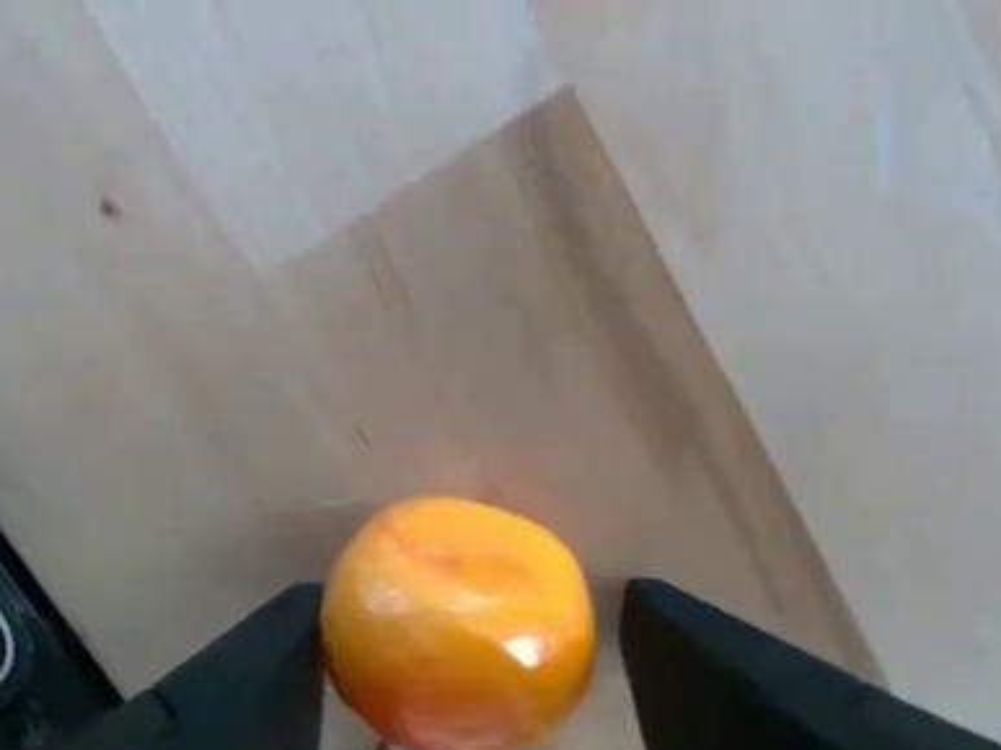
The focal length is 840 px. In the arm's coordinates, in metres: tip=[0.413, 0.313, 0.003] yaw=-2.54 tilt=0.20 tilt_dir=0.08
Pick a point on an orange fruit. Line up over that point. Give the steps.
Orange fruit: at (459, 629)
Spot straight below the gripper: (491, 609)
Gap right in the image ≈ -0.003 m
Gap up in the image ≈ 0.007 m (measured parallel to the ground, though from here the point appears below the landing spot)
Image right, in the arm's axes = (cos(yaw), sin(yaw)) = (cos(-2.54), sin(-2.54)) = (-0.824, -0.566)
Image up, in the arm's axes = (-sin(yaw), cos(yaw)) = (0.566, -0.824)
Move = gap right × image right + gap up × image up = -0.003 × (-0.824, -0.566) + 0.007 × (0.566, -0.824) = (0.006, -0.004) m
Target = tip + move = (0.413, 0.313) + (0.006, -0.004) = (0.419, 0.309) m
Distance to move = √(0.006² + (-0.004)²) = 0.007 m
Lined up before the move (within 0.02 m)? 0.007 < 0.02, so yes
